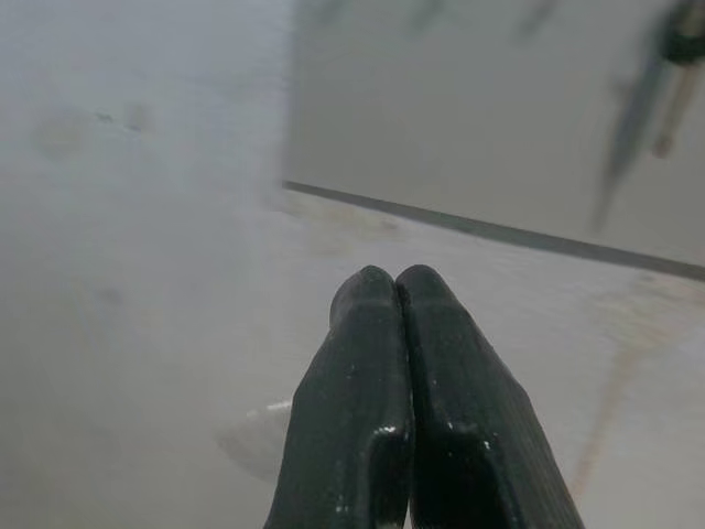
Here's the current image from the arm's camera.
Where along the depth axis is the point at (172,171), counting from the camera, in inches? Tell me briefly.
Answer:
Relative to the camera, the point at (172,171) sits at a depth of 15.0 inches.
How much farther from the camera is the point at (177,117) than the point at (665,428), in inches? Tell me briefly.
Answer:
In this image, the point at (177,117) is behind the point at (665,428) by roughly 2.3 inches.
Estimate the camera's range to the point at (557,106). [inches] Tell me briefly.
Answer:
From the viewpoint of this photo, the point at (557,106) is 10.3 inches away.
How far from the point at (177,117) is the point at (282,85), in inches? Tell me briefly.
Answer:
Going straight from the point at (282,85) to the point at (177,117) covers 4.0 inches.
